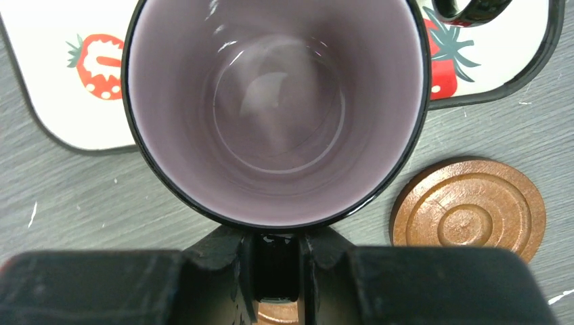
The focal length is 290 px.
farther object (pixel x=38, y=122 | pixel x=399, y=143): pixel x=38, y=122
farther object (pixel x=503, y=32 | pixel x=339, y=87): pixel x=503, y=32
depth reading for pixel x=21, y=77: 0.20 m
